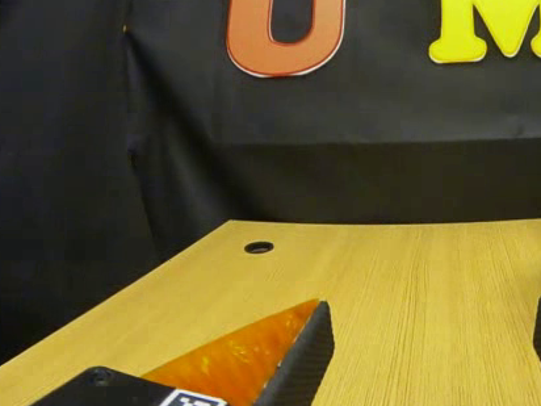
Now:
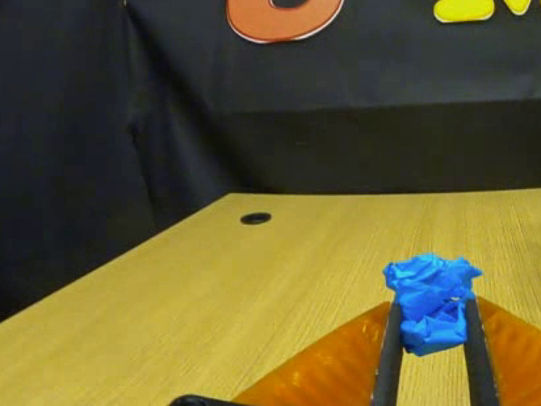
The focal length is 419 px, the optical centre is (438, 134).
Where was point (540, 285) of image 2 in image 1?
[529, 316]
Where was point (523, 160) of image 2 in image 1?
[511, 195]
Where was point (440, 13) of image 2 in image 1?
[435, 54]
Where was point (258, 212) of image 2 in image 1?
[260, 241]
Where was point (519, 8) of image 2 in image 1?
[510, 50]
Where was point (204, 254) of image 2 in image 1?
[214, 285]
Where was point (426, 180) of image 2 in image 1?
[419, 212]
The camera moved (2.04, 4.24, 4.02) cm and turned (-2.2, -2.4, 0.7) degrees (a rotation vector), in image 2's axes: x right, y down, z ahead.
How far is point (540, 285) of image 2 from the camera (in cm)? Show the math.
Match in image 1: (529, 316)
Lens distortion: too large to triangulate
Depth ≈ 38.0 cm
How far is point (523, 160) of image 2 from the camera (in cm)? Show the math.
Match in image 1: (511, 195)
Lens distortion: too large to triangulate
Depth ≈ 69.0 cm
